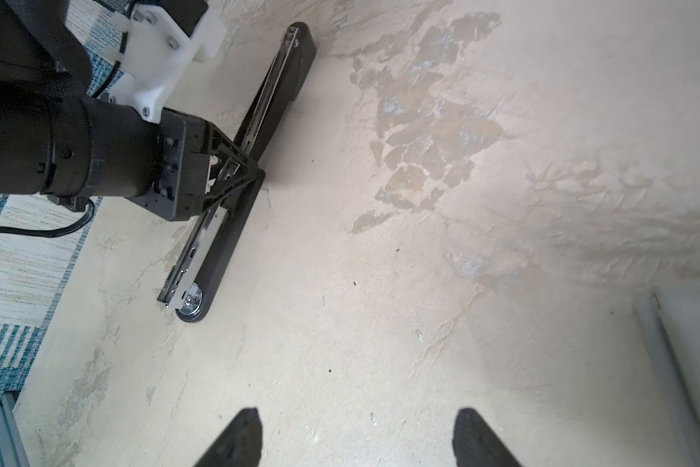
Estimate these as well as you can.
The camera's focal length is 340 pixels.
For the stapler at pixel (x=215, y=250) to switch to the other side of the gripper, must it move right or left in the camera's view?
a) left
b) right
b
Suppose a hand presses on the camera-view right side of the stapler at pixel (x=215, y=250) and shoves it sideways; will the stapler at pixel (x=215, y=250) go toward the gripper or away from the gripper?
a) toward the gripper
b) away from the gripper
b
